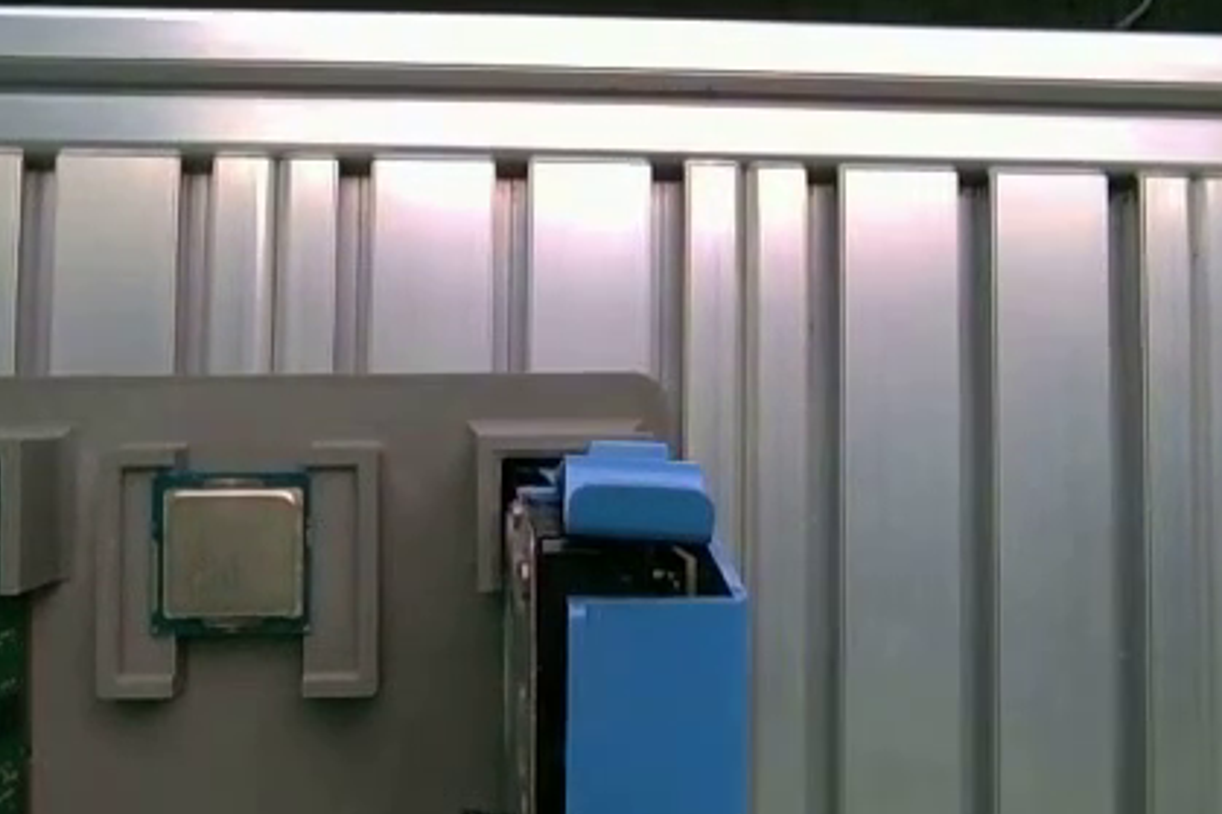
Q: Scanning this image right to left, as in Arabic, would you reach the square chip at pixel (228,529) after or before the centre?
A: after
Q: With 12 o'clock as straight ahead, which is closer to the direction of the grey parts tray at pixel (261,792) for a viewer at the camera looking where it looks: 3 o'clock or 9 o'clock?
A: 9 o'clock
